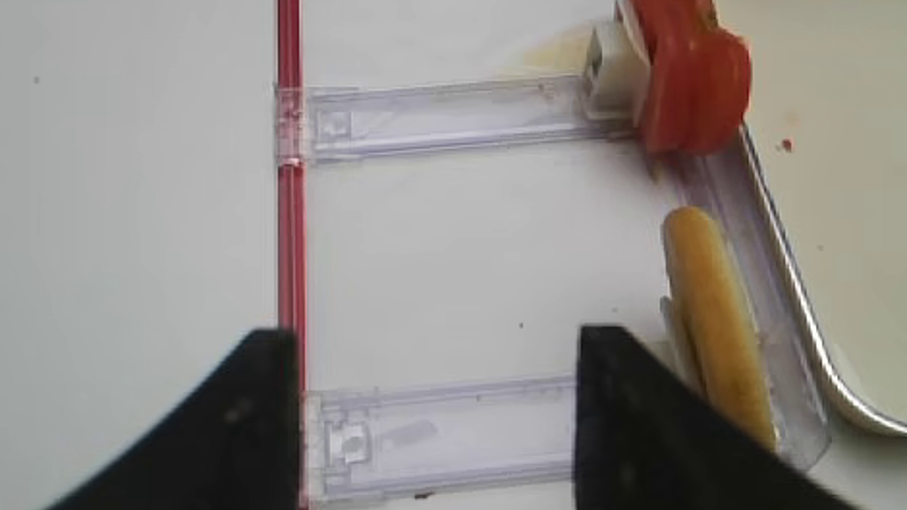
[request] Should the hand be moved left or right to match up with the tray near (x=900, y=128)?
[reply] right
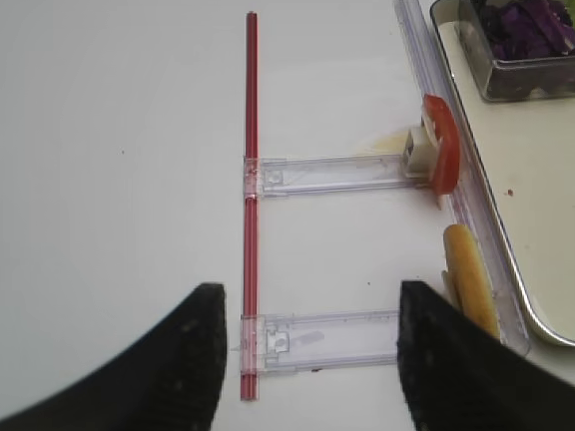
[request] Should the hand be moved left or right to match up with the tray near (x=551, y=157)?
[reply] right
